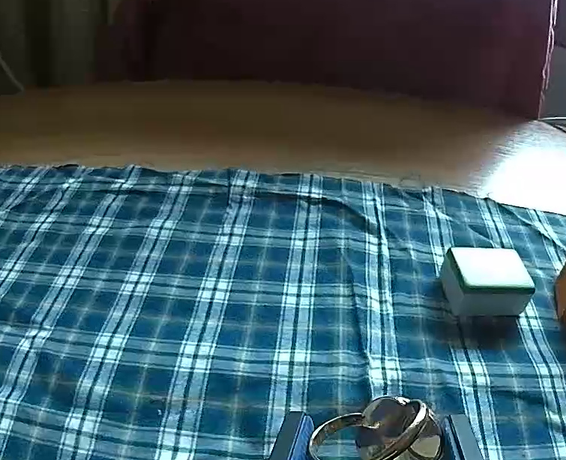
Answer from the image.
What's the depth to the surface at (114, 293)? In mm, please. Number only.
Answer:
203
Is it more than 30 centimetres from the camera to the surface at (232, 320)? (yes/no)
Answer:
no
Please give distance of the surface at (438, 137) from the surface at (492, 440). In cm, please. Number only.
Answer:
26.3
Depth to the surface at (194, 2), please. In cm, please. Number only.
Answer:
45.9
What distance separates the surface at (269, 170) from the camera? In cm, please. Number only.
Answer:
28.9
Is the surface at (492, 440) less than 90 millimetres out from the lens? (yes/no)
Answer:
no
